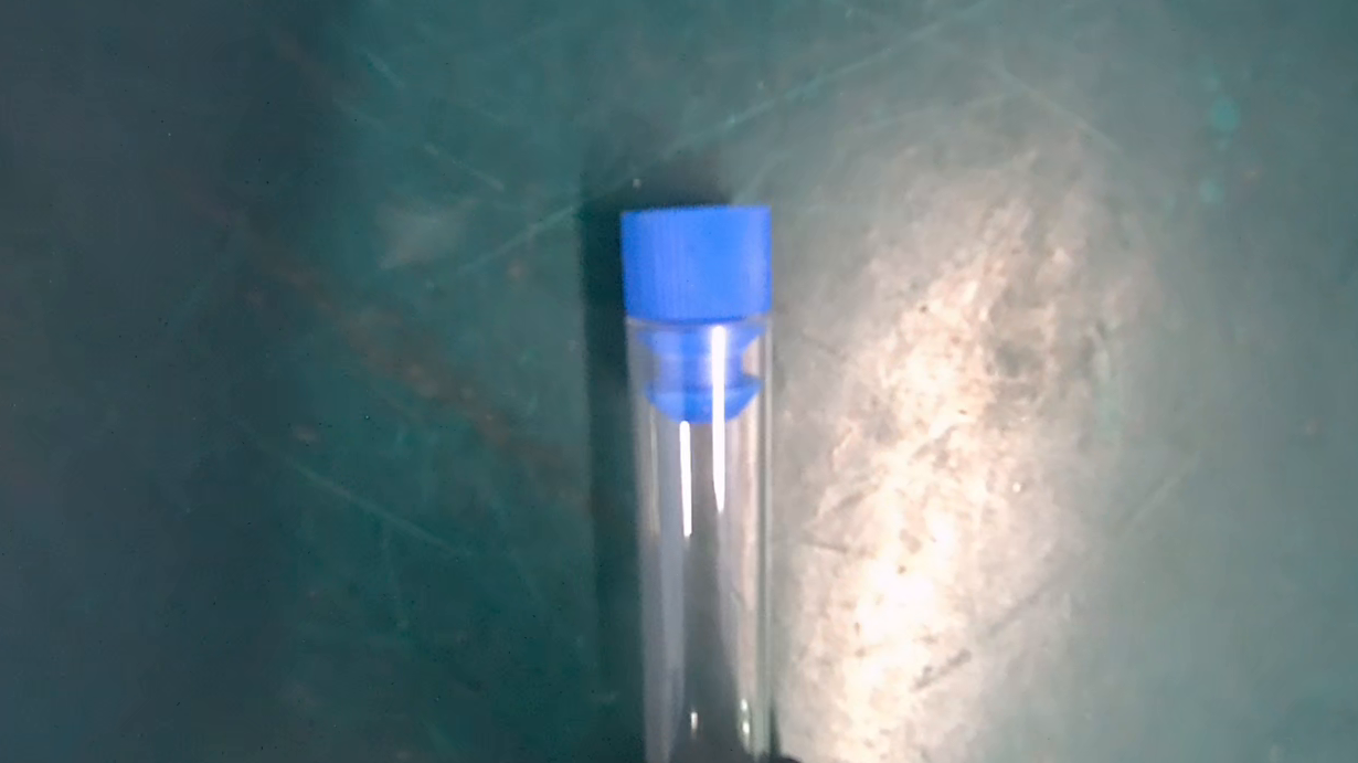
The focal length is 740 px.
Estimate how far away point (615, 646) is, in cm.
9.1
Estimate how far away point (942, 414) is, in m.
0.090
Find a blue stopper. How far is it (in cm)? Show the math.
Position in the image: (695, 252)
Edge pixels: (623, 265), (770, 265)
Size in the image = 770 - 623 = 147 px
Real size: about 1.5 cm
Distance from the camera = focal length * real size / size in the image = 740 * 1.5 / 147 = 7.6 cm
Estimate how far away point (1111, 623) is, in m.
0.098
